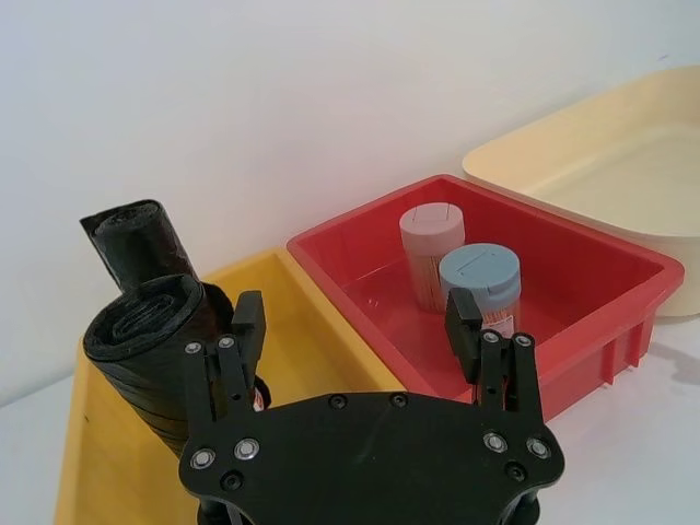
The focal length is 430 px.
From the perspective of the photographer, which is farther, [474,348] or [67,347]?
[67,347]

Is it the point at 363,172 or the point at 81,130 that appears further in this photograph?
the point at 363,172

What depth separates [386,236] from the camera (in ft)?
1.433

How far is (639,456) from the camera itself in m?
0.235

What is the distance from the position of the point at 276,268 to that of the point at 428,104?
260mm

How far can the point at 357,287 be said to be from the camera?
0.423m

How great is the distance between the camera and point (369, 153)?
1.522 ft

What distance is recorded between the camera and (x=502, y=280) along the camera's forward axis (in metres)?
0.261

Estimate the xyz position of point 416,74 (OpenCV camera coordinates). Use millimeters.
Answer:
(73, -205, 465)

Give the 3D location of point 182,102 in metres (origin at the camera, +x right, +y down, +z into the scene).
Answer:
(-0.140, -0.136, 0.358)

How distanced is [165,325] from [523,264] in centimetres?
29.9

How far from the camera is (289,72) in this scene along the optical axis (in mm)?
395

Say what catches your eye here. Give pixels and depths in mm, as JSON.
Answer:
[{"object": "garbage bag", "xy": [148, 350], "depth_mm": 155}]

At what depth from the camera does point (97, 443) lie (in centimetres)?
27.7

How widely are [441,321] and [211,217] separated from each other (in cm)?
23.1

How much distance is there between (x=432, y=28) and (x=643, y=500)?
44.6 cm

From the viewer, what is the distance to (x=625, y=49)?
0.605 meters
